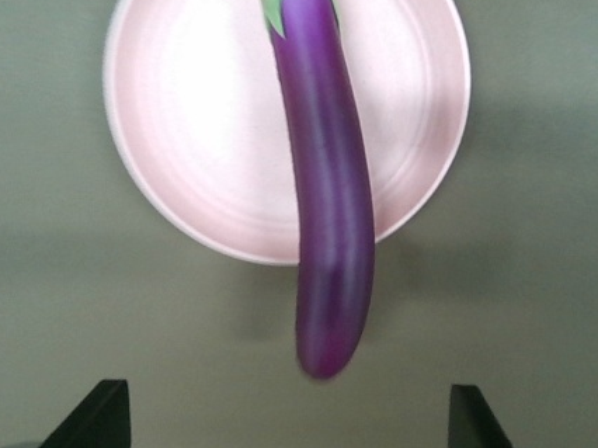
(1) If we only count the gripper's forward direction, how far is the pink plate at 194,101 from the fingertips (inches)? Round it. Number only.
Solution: 6
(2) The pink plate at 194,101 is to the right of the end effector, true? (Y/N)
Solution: N
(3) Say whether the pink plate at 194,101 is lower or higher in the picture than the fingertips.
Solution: higher
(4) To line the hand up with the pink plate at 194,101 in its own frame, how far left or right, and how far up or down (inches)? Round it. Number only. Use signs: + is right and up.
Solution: -3, 4
